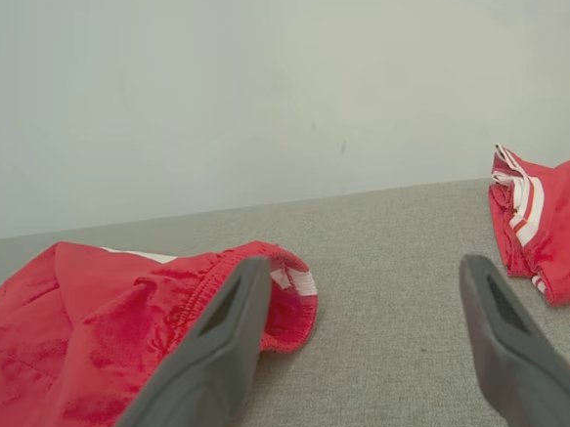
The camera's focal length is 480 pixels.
Input: Report the depth value at the surface at column 120, row 196. (in inches) Answer in JSON.
Output: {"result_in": 28.1}
Input: Let me know the depth of the surface at column 156, row 48. (in inches) Answer in JSON.
Output: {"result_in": 24.0}
Input: What's the distance from my viewpoint to the surface at column 374, row 272? (in inches) Answer in JSON.
Output: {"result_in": 12.4}
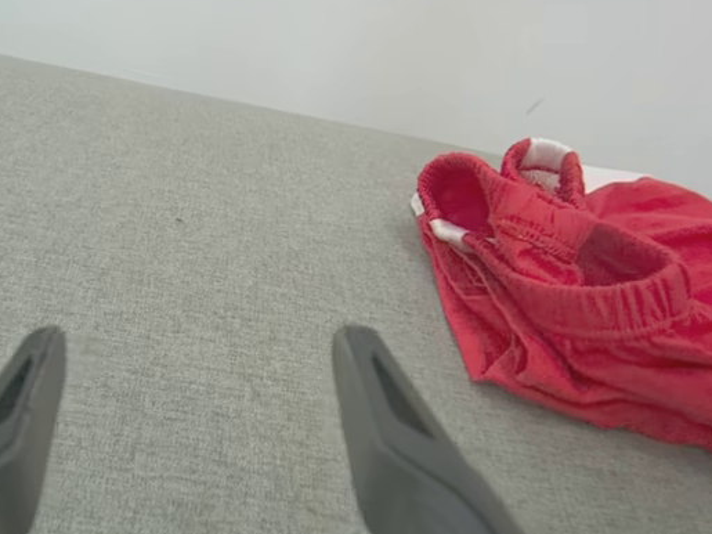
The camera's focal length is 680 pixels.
Input: Report the depth value at the surface at column 15, row 145. (in inches) Answer in JSON.
Output: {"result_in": 11.2}
Input: Let me know the depth of the surface at column 668, row 296. (in inches) Answer in JSON.
Output: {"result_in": 9.1}
Input: What's the distance from my viewpoint to the surface at column 639, row 378? (in inches) Answer in JSON.
Output: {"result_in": 9.4}
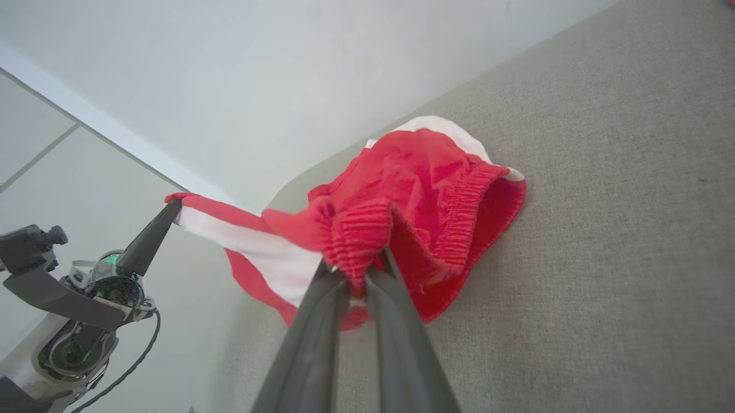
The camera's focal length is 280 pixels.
Input: Report the depth value at the surface at column 457, row 47. (in inches) Answer in JSON.
Output: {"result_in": 18.9}
Input: Let me know the depth of the surface at column 676, row 111. (in inches) Answer in JSON.
Output: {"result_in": 5.4}
Input: What's the distance from my viewpoint to the surface at column 534, row 81? (in inches) Answer in JSON.
Output: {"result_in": 8.6}
